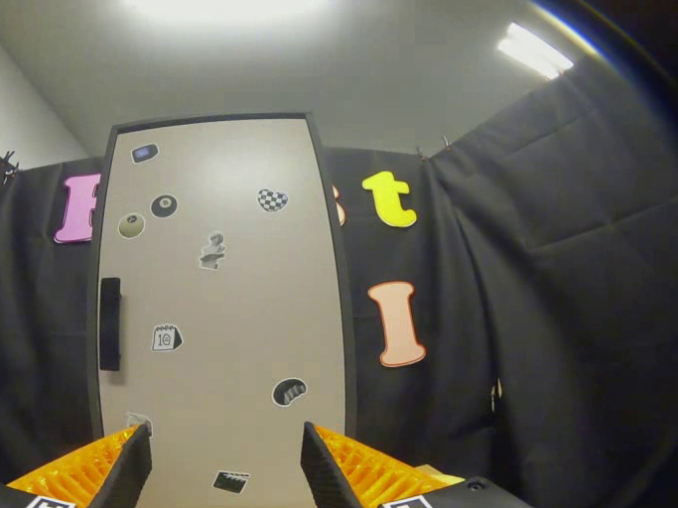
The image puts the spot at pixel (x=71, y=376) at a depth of six hundred five millimetres.
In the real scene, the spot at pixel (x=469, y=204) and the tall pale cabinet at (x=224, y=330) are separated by one thousand twenty-seven millimetres, point to point.
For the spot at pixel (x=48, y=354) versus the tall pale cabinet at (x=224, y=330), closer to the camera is the tall pale cabinet at (x=224, y=330).
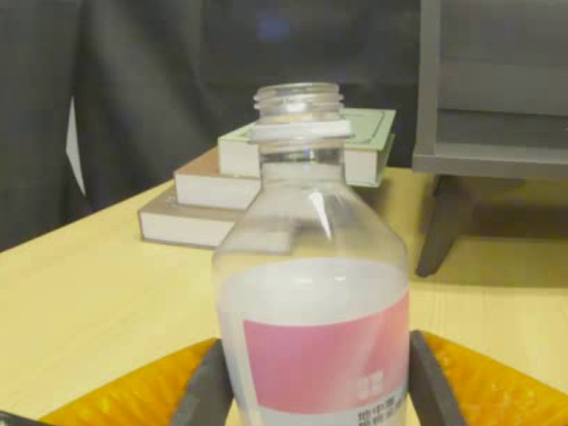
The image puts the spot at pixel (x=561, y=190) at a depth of six hundred twenty millimetres.
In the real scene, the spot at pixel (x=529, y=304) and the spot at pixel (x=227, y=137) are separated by three hundred sixty-seven millimetres, point to point.
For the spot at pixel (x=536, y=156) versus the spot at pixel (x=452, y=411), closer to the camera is the spot at pixel (x=452, y=411).
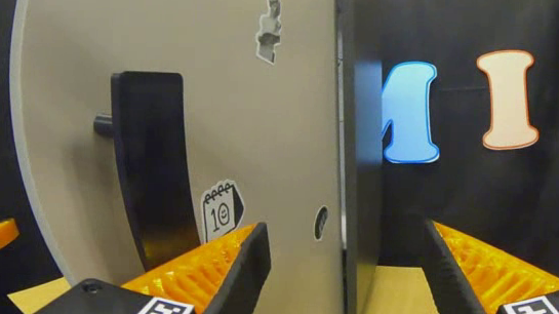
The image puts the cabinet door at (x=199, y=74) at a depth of one hundred eighty-seven millimetres.
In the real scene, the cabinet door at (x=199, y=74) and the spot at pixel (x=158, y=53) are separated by thirty-three millimetres, point to point.
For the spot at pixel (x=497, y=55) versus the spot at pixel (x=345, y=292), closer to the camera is the spot at pixel (x=345, y=292).
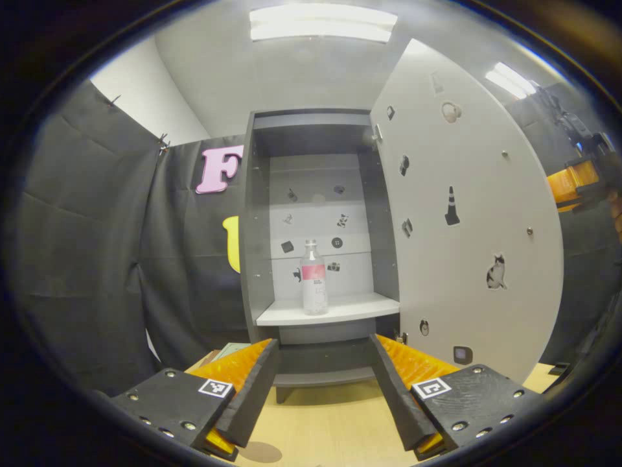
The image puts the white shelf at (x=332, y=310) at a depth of five hundred seventeen millimetres.
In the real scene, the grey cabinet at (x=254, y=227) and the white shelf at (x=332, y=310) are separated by three hundred twenty-eight millimetres, point to point.
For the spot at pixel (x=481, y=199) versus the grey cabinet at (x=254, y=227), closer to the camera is the spot at pixel (x=481, y=199).
